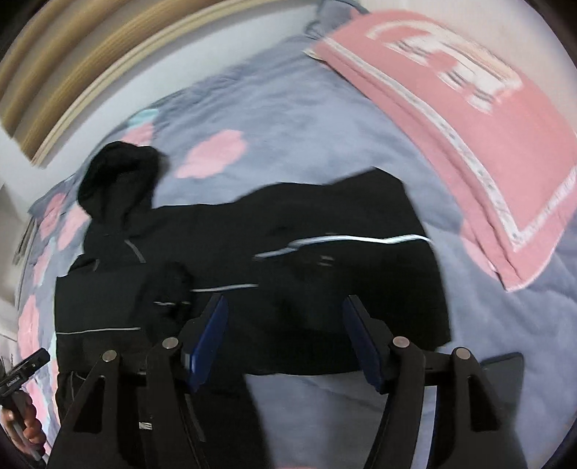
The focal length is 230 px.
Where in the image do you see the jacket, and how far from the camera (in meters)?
(324,260), 0.226 meters

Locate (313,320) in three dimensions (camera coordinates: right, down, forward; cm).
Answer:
(2.4, 8.3, 20.6)

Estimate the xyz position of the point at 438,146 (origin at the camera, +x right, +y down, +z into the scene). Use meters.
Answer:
(0.208, -0.124, 0.246)

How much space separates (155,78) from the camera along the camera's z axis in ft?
1.815

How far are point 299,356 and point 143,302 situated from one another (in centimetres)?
22.6

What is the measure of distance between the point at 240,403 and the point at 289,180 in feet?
0.947

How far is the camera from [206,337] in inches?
3.16

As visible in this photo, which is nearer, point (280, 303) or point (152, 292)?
point (280, 303)

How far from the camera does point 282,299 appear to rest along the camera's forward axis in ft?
0.738

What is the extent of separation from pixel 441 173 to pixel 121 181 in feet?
2.093

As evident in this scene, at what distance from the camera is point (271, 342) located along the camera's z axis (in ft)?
0.677

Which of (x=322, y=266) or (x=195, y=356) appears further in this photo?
(x=322, y=266)

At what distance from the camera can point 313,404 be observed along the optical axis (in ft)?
0.551

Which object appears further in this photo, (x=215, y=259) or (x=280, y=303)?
(x=215, y=259)

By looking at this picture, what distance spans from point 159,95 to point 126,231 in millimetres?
609

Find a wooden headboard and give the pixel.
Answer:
(86, 69)

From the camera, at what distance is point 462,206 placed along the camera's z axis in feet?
0.716

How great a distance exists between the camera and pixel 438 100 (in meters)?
0.231

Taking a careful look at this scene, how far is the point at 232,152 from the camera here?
385mm
